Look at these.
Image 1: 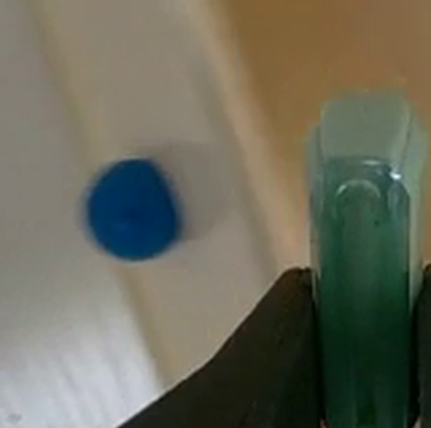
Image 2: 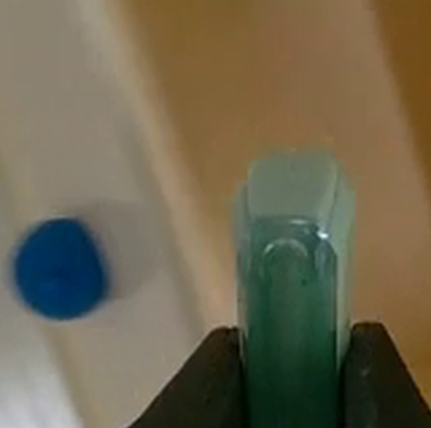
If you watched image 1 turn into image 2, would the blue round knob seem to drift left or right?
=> left
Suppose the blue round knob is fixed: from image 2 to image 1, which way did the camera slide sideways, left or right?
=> left
